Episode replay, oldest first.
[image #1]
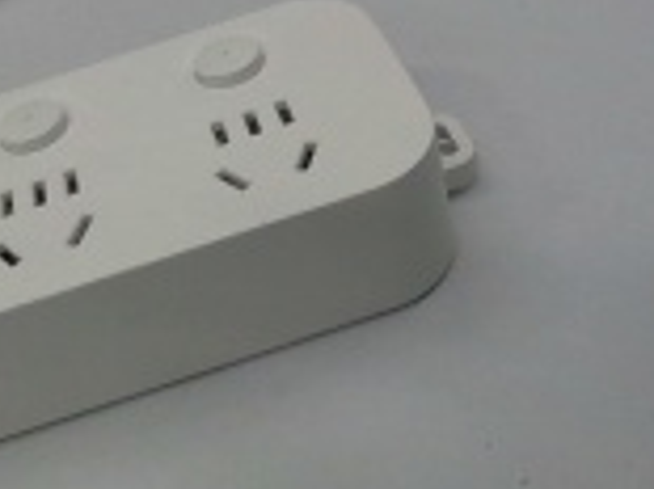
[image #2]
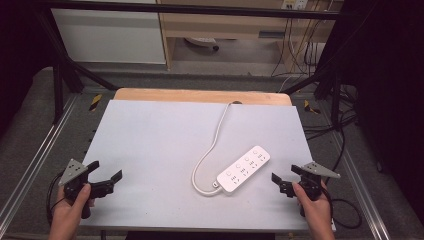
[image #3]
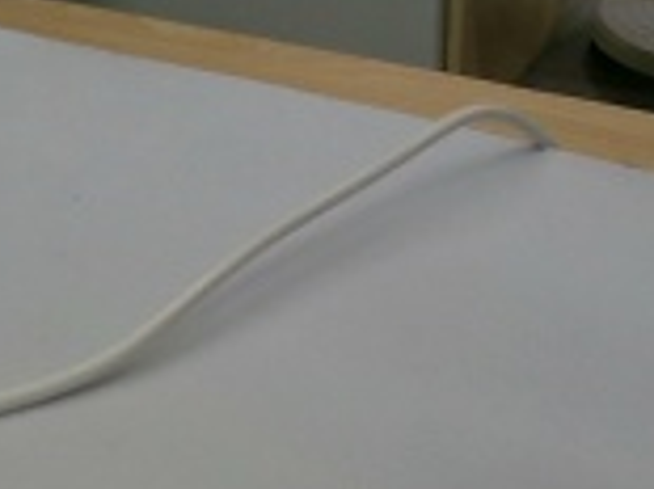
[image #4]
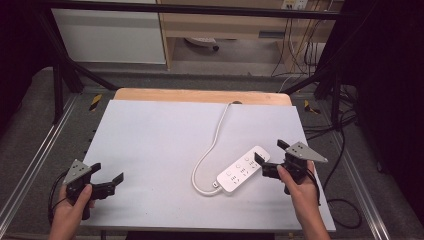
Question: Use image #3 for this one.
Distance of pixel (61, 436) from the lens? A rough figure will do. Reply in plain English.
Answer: 12 in.

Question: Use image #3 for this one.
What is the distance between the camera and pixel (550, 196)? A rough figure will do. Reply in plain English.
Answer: It's 16 in away.

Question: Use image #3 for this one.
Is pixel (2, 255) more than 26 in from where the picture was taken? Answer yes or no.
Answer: No

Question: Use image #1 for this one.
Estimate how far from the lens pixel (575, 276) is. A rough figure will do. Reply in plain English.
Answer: I'd say 7 in.

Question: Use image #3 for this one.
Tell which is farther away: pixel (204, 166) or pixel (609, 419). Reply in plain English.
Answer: I think pixel (204, 166).

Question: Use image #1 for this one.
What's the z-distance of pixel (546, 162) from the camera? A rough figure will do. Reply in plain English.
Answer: 8 in.

